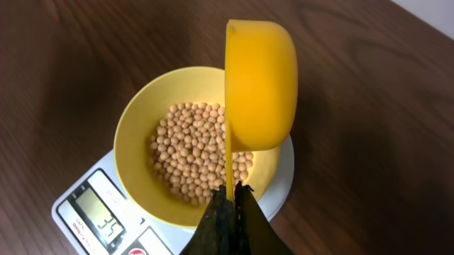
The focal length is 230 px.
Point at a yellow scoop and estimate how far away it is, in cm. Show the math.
Pixel: (260, 55)
Endpoints: (225, 110), (295, 110)
Apparent size = 295 - 225 = 70 px
Actual size ≈ 3.1 cm
Distance from the camera = focal length * actual size / apparent size = 230 * 3.1 / 70 = 10.2 cm
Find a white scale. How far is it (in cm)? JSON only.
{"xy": [108, 227], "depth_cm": 20.5}
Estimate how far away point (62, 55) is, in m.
0.280
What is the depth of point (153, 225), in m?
0.204
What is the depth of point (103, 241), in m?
0.203
